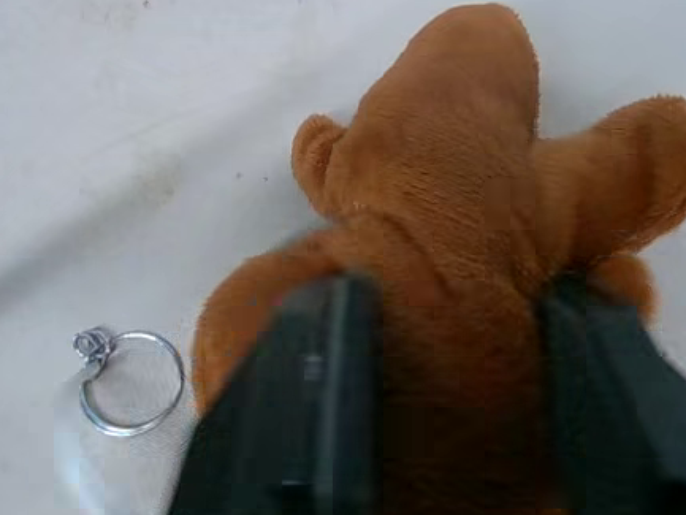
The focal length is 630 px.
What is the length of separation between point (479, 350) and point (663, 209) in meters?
0.04

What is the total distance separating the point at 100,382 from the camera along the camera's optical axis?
0.12m

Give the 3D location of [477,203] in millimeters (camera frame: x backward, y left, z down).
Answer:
(-93, -20, -8)

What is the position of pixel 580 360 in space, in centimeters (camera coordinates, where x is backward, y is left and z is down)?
(-7.6, -2.9, 1.3)

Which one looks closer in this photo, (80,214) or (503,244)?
(503,244)

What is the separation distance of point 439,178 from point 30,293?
8.6 centimetres

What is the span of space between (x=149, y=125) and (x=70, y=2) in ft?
0.13

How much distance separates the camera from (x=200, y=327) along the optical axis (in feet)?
0.32

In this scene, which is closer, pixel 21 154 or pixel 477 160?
pixel 477 160

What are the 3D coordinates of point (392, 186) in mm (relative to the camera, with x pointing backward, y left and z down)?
(-96, -8, -11)

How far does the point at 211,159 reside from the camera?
0.448 ft

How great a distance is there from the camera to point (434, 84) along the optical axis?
10.7cm

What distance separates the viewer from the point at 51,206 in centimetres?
13.3

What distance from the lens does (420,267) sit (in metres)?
0.09

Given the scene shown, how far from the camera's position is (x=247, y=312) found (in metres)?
0.09

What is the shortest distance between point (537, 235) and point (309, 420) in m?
0.05

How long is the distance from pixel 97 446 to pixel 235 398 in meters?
0.06

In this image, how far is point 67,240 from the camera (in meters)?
0.13

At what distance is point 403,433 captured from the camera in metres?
0.08

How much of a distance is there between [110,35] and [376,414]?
11.4 centimetres

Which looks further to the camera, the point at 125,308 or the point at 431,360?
the point at 125,308
